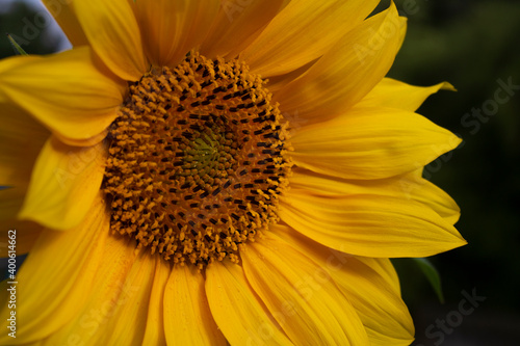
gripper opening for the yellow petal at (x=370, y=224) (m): 0.023
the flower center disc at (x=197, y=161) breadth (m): 0.072
